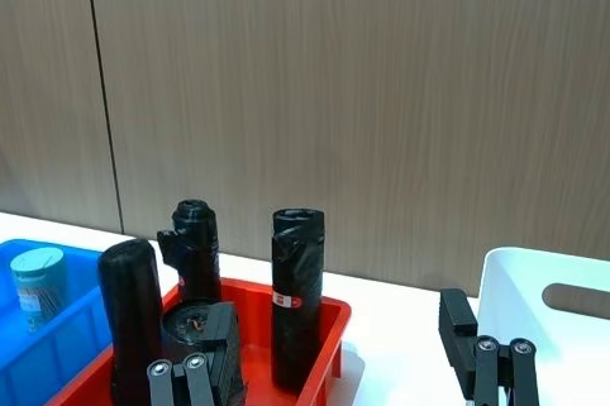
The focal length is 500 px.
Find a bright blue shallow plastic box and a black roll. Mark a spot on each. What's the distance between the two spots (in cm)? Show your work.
Bright blue shallow plastic box: at (6, 369), depth: about 38.9 cm
Black roll: at (296, 227), depth: about 42.0 cm
Difference across the image: about 25.1 cm
Depth difference = 42.0 - 38.9 = 3.1 cm
Straight-line distance = sqrt(difference across the image^2 + depth difference^2) = sqrt(25.1^2 + 3.1^2) = 25.3 cm
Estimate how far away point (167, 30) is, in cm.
62.7
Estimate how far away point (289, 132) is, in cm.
61.8
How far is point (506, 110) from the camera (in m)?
0.527
